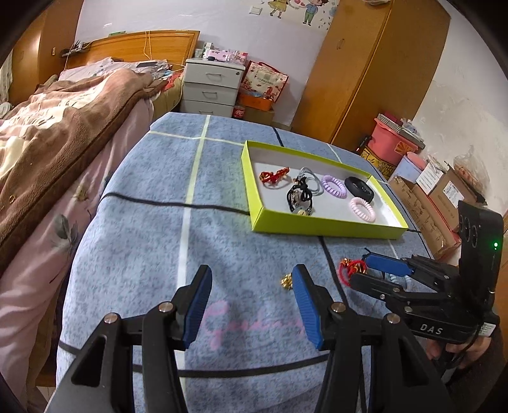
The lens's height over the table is 0.154 metres.
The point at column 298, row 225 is 0.019 metres above the table.
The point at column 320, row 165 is 0.019 metres above the table.
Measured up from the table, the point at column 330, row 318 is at 0.085 metres.
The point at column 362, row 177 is 0.023 metres above the table.
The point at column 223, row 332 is 0.000 metres above the table.
